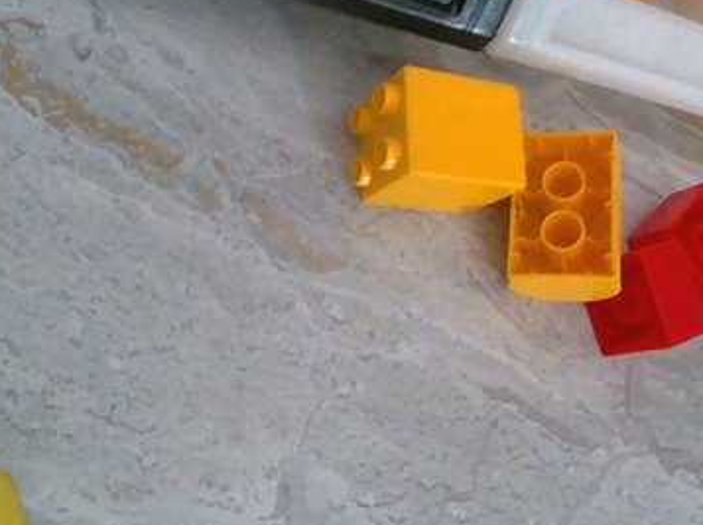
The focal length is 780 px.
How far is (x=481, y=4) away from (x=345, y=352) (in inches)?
4.20

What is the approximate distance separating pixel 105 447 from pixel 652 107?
0.751ft

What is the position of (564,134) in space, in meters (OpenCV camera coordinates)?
(0.066, -0.040, 0.236)

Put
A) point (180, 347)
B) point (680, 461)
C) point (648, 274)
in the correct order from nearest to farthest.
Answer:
point (180, 347)
point (648, 274)
point (680, 461)

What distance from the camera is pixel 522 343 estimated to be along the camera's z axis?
0.807 feet

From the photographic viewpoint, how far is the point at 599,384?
0.836ft

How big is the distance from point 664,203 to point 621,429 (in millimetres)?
83

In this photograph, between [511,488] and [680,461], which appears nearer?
[511,488]

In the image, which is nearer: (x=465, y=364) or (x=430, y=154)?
(x=430, y=154)

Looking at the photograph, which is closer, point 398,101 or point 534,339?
point 398,101

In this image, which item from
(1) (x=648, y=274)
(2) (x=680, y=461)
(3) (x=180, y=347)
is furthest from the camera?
(2) (x=680, y=461)

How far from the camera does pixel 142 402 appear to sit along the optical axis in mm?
196

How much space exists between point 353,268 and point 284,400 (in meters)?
0.043

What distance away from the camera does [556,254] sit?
9.11 inches

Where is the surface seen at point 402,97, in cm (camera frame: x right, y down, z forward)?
(1.4, -4.5, 20.9)

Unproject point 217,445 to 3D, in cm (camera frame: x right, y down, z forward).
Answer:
(-3.4, 4.7, 20.2)

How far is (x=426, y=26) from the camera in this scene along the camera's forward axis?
0.219 metres

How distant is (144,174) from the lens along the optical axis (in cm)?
20.7

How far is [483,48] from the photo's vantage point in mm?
230

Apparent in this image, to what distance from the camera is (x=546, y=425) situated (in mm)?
243

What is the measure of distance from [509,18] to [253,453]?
0.142m

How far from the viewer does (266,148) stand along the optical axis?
223 mm
